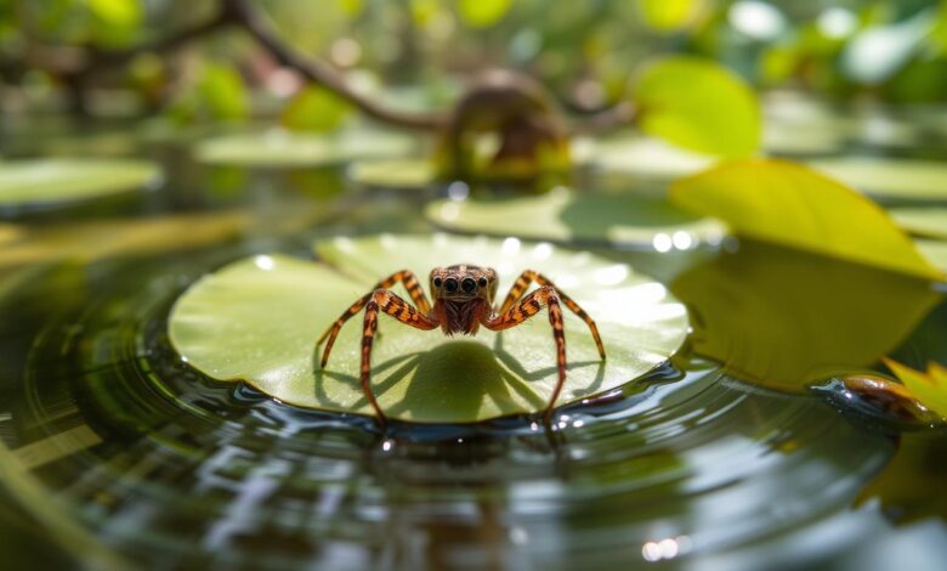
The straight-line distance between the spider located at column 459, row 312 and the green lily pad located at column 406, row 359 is 0.7 centimetres.
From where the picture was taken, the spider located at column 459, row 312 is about 12.0 centimetres away.
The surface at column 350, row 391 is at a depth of 11.2 centimetres.
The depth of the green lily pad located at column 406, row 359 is 11.9 centimetres.
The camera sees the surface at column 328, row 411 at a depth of 11.0 centimetres.
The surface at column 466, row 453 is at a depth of 10.5 centimetres.
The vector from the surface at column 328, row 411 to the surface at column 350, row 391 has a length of 0.4 centimetres.
